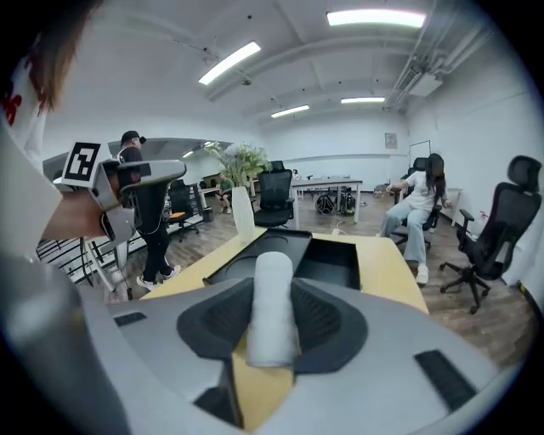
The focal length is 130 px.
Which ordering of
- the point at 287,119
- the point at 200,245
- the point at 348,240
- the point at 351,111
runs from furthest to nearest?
the point at 287,119 → the point at 351,111 → the point at 200,245 → the point at 348,240

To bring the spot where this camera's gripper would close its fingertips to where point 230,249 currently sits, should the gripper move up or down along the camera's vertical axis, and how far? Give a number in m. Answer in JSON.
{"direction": "down", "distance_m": 0.070}

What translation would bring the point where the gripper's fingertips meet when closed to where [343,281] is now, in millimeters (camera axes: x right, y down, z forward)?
(175, 98, 148)

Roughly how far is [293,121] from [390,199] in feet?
14.740

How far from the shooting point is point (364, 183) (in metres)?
4.131

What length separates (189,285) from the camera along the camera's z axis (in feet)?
0.959

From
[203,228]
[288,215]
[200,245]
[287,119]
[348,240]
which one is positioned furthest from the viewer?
[287,119]

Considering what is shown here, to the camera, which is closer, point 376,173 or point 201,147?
point 376,173

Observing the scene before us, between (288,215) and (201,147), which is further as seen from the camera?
(201,147)

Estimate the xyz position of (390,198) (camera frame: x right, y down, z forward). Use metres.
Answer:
(3.870, -0.580, 3.254)

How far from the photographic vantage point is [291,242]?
1.059ft

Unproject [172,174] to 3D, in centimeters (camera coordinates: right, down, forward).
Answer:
(-16.1, -6.8, 17.4)

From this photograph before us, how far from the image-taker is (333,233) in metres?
1.807

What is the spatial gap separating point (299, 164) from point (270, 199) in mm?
3906

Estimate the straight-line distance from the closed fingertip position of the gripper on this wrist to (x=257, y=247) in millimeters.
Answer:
211

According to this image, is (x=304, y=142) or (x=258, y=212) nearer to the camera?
(x=258, y=212)

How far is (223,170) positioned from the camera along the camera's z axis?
0.447 m

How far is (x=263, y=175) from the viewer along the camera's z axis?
186.4 cm

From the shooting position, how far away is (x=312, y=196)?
4.380m

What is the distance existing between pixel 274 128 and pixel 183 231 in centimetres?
512.5

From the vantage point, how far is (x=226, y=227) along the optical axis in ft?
8.784

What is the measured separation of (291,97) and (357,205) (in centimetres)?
375.9

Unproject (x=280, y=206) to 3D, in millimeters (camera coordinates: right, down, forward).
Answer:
(135, -140, 1892)

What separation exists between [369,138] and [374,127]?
18.68 inches

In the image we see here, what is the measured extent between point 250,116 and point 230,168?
16.452 feet

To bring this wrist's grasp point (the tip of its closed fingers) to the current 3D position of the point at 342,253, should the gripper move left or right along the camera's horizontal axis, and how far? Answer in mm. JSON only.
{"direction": "right", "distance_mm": 191}

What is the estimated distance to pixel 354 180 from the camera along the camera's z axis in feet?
6.275
